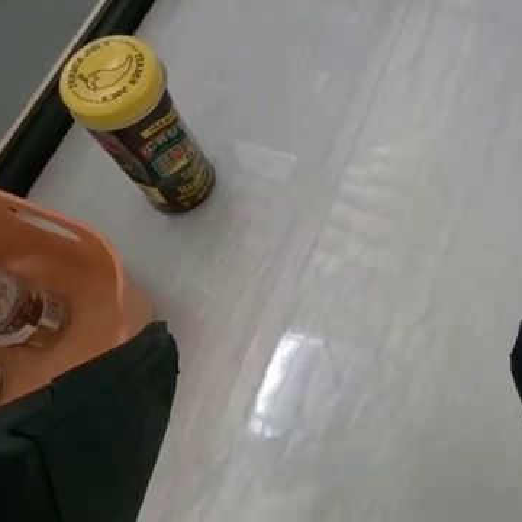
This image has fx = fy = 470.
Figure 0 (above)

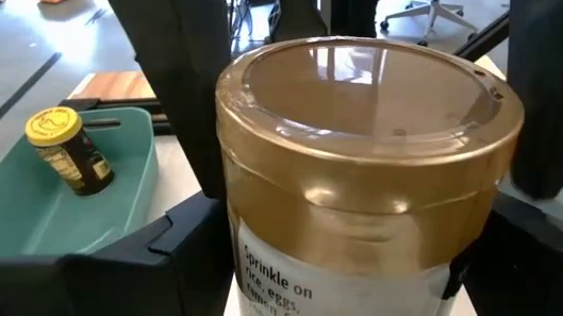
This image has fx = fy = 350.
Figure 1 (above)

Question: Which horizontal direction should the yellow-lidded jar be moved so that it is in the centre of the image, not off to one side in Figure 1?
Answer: Right

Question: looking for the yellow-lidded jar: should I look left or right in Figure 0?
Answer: Left

